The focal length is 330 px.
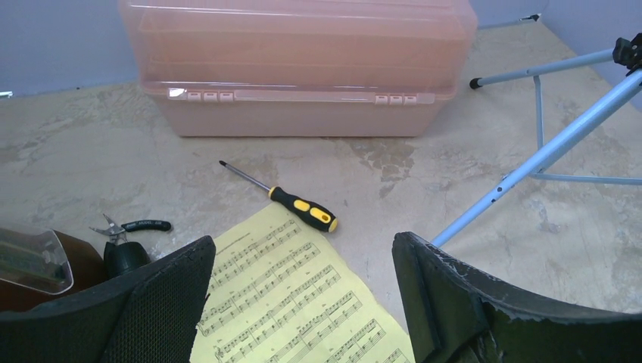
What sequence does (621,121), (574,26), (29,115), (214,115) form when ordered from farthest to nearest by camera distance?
1. (574,26)
2. (621,121)
3. (29,115)
4. (214,115)

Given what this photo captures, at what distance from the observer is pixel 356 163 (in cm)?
50.7

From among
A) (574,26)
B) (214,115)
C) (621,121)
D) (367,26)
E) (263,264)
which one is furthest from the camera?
(574,26)

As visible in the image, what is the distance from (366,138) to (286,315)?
0.981ft

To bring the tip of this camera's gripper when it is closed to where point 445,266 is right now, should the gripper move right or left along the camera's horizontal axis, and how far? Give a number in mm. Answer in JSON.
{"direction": "right", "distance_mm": 44}

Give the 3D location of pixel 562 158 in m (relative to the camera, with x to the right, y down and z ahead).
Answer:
(0.404, -0.045, 0.549)

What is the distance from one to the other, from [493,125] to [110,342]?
2.061 ft

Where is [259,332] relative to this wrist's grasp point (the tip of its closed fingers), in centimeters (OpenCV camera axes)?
(-6.9, 14.6, 22.6)

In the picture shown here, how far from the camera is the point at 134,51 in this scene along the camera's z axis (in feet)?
1.199

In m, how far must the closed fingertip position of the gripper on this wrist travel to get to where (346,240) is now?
0.299

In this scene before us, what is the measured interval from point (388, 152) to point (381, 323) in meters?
0.259

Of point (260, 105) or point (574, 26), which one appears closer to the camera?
point (260, 105)

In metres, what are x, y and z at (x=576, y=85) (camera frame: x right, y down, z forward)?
(0.510, -0.203, 0.655)

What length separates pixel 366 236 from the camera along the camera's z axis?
446 millimetres

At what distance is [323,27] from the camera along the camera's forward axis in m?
0.360

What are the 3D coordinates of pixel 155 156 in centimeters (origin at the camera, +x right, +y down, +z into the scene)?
(-25.5, -4.3, 48.4)

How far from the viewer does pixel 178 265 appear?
10.7 centimetres

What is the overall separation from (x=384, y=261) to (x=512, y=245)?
0.188m

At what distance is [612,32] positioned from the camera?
0.672 metres

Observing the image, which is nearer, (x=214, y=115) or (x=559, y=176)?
(x=214, y=115)

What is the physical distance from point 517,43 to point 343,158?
1.717ft

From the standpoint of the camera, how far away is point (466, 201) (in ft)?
1.601

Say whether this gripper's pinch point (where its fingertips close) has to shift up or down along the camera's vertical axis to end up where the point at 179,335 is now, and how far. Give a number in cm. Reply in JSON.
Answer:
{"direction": "down", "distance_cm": 2.5}

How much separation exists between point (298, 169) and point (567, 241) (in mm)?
406

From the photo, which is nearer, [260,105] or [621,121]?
[260,105]

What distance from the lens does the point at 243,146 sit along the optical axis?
50.6cm

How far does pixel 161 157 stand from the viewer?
1.588ft
